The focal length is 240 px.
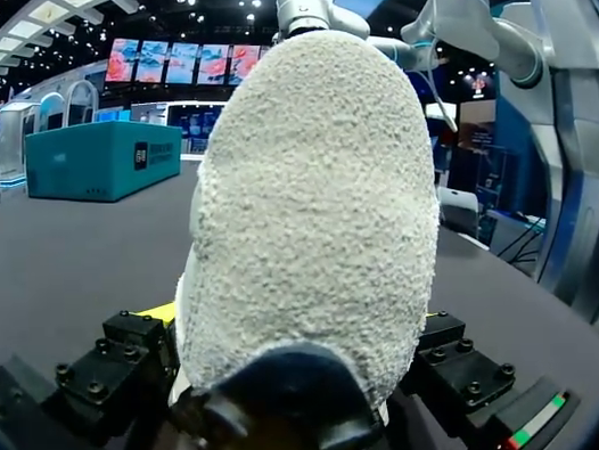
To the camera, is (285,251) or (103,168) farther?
(103,168)

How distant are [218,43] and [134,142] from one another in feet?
17.028

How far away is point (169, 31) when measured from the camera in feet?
10.935

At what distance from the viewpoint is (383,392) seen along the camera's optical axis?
1.92 inches

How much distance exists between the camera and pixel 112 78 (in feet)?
11.010

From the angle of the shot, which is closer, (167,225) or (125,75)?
(167,225)

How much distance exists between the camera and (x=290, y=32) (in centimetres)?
26.6

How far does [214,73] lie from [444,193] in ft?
15.601

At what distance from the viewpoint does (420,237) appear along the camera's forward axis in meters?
0.049

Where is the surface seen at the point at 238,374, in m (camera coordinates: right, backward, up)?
(-0.012, -0.042, -0.031)

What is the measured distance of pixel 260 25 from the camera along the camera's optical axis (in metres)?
3.700

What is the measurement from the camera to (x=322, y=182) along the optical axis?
4.6cm

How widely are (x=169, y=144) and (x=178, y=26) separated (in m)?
5.400

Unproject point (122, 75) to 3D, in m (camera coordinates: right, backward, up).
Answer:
(-3.881, -3.435, 3.243)

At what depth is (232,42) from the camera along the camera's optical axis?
384.5 cm

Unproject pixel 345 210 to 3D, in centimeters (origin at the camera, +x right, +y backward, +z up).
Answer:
(0.9, -4.6, 0.3)

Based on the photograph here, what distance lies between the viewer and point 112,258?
0.564 feet

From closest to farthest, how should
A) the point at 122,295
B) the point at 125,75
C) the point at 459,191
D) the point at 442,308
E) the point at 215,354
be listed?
the point at 215,354
the point at 122,295
the point at 442,308
the point at 459,191
the point at 125,75

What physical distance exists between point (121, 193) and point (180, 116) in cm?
511.0

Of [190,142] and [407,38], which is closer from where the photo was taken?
[407,38]

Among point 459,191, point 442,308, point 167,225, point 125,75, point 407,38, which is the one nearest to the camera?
point 442,308

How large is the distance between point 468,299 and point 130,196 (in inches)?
20.69

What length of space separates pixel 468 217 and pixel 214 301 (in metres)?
2.131
